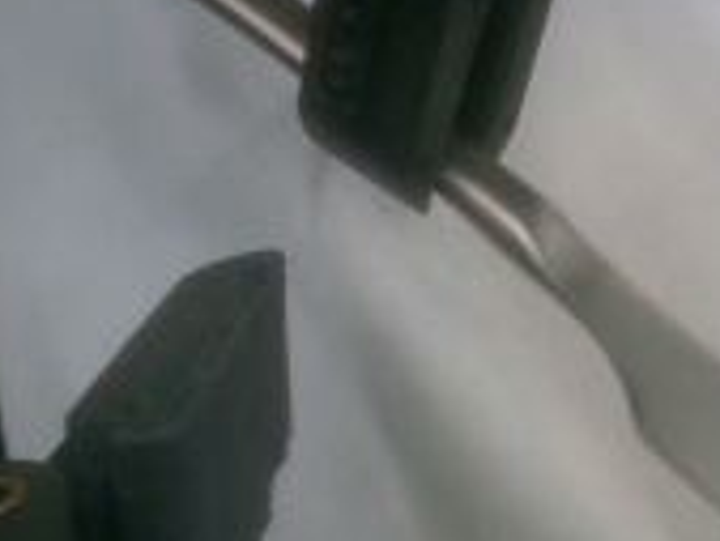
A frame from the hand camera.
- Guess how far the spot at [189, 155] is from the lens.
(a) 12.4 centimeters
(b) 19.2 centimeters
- b
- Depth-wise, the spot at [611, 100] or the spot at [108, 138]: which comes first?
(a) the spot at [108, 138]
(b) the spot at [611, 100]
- a
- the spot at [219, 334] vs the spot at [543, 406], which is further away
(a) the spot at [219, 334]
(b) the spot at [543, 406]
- b
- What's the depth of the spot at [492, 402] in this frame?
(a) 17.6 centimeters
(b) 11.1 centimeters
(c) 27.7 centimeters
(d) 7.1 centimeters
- a
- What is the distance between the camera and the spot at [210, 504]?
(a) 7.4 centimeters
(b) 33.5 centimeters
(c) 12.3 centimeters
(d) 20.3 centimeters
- a
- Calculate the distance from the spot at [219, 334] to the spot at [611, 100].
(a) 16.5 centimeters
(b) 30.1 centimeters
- a
